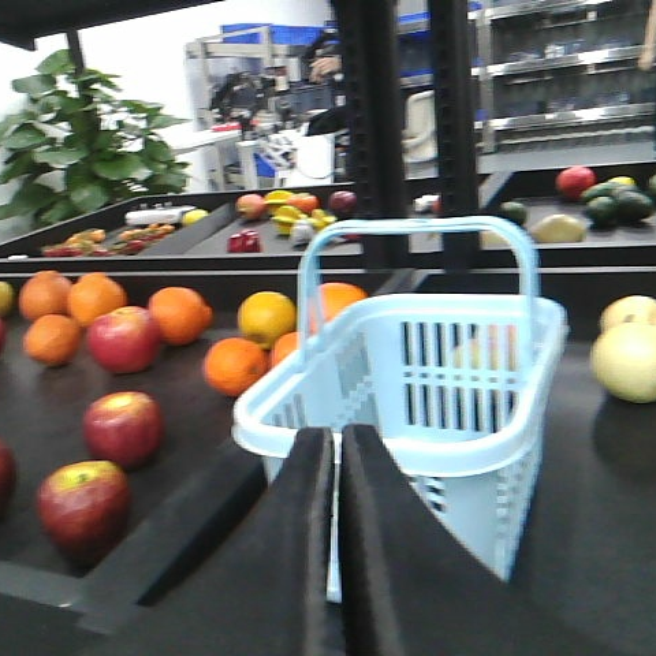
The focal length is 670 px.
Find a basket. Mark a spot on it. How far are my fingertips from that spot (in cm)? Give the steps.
Where the fingertips would meet: at (333, 476), depth ≈ 12.0 cm
Basket: at (458, 369), depth ≈ 63.5 cm
Ahead = object depth − fingertip depth = 63.5 − 12.0 = 51.5 cm
Right of the fingertips ≈ 11.8 cm
Down from the fingertips ≈ 2.8 cm
Distance = √(ahead² + right² + down²) = √(51.5² + 11.8² + 2.8²) = 52.9 cm
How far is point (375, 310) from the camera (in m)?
0.646
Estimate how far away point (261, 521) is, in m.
0.084
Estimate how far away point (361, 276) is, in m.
1.054
